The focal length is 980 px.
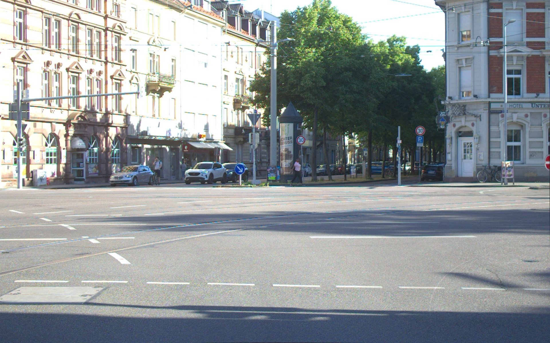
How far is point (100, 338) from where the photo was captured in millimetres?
7799

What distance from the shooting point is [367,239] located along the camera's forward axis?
54.7 feet

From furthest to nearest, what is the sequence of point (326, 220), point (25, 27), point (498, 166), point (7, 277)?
1. point (25, 27)
2. point (498, 166)
3. point (326, 220)
4. point (7, 277)

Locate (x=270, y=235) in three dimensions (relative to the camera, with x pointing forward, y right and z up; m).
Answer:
(17.08, -0.04, -1.18)

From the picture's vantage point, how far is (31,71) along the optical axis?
62.3m

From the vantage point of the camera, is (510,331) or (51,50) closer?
(510,331)

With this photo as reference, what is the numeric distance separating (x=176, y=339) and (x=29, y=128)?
52.2 meters

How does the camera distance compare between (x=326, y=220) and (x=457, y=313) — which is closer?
(x=457, y=313)

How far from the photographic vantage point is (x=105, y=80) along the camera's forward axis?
237ft

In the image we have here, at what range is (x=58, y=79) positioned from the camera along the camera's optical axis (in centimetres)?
6579

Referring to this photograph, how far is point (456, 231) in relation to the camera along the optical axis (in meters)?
18.5

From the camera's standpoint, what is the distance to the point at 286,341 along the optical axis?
25.6 feet

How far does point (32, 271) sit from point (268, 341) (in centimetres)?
508

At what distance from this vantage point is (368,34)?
6979 centimetres

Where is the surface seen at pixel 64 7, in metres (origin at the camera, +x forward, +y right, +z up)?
(66.37, -14.14, 10.82)

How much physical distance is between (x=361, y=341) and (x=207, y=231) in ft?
34.0

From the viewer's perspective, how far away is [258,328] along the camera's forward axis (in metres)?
8.32

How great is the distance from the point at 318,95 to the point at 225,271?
55.9 m

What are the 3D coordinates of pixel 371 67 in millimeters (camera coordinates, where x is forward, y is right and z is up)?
(70704, 7048, 7187)

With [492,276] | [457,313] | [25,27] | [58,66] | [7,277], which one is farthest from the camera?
[58,66]

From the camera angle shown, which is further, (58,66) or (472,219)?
(58,66)

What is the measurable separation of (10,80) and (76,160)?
9740mm

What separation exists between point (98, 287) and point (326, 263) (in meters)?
3.73
